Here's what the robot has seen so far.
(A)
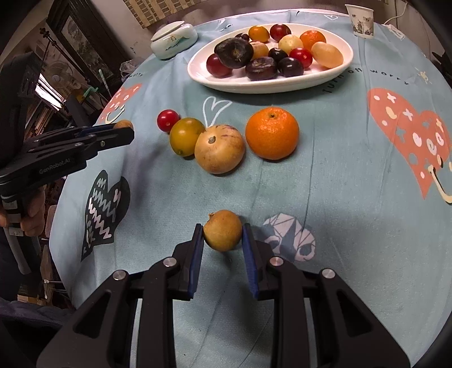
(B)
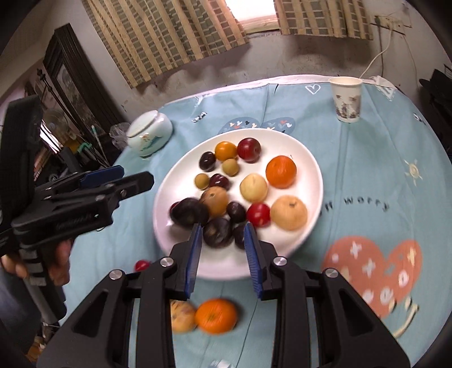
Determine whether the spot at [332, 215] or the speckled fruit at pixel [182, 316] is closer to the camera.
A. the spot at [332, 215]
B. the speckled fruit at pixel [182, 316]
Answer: B.
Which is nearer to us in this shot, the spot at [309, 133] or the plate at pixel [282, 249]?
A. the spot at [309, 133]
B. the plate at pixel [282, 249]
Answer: B.
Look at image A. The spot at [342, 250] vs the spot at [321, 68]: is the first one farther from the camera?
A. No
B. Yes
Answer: A.
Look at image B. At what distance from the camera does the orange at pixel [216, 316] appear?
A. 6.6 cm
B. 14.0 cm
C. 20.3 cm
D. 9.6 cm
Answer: B.
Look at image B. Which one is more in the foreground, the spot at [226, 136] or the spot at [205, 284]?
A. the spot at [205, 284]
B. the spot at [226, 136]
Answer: A.
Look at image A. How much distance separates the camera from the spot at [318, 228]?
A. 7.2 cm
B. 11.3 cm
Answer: B.
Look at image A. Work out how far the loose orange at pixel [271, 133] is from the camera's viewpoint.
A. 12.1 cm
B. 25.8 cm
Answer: A.
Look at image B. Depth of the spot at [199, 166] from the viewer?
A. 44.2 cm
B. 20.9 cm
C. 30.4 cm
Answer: C.
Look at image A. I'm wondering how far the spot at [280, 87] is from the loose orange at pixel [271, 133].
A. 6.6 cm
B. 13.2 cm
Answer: A.
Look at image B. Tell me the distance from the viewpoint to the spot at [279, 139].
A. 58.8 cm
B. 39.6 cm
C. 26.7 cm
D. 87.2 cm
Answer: C.
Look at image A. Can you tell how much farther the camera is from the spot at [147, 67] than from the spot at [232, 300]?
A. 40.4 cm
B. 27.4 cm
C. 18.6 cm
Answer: B.
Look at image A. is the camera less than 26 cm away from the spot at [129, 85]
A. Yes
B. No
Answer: B.
